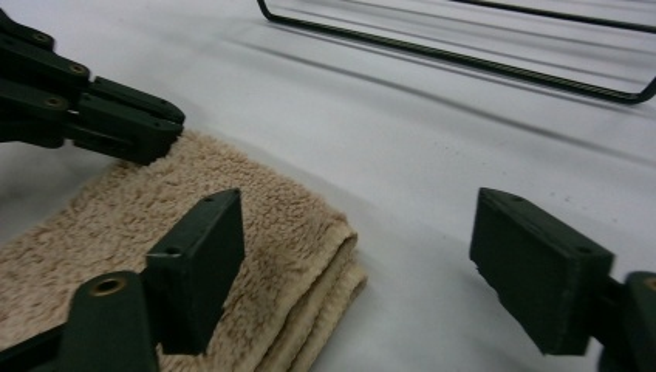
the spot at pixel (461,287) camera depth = 113mm
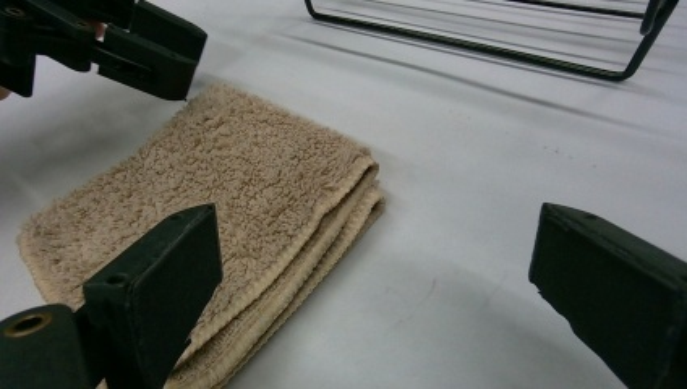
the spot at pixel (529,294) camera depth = 121mm
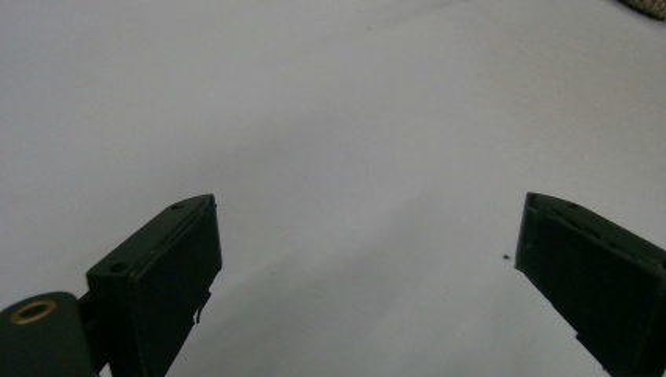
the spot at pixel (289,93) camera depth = 187mm
